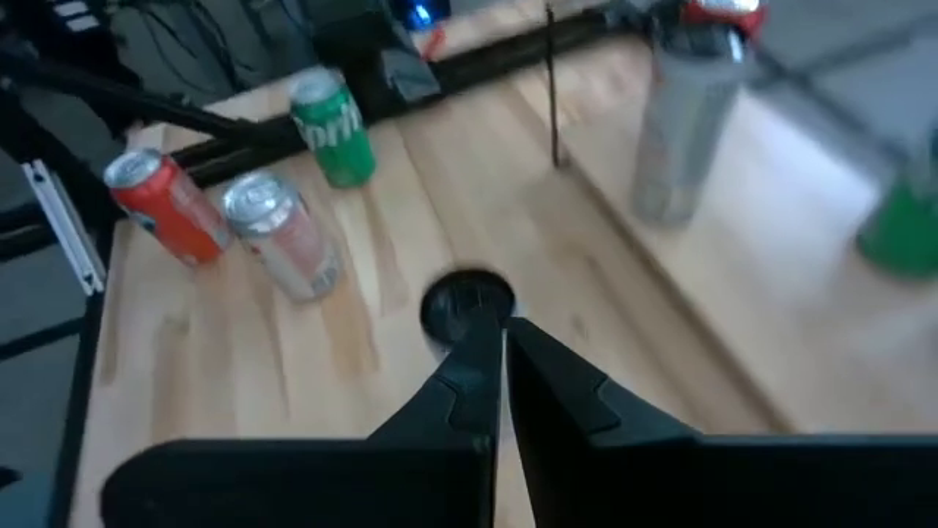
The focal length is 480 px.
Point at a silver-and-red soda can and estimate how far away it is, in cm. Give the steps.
Pixel: (154, 191)
Opposite edges: (146, 228), (192, 181)
Size in pixels = sqrt((192 - 146)^2 + (228 - 181)^2) = 66 px
True size: about 6.4 cm
Distance from the camera = focal length * true size / size in pixels = 480 * 6.4 / 66 = 46.5 cm
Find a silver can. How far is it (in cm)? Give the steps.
Pixel: (282, 233)
Opposite edges: (240, 176), (325, 293)
Size in pixels = sqrt((325 - 240)^2 + (293 - 176)^2) = 145 px
True size: about 13.1 cm
Distance from the camera = focal length * true size / size in pixels = 480 * 13.1 / 145 = 43.4 cm
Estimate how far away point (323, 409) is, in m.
0.406
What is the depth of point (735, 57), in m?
0.286
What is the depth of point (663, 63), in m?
0.298
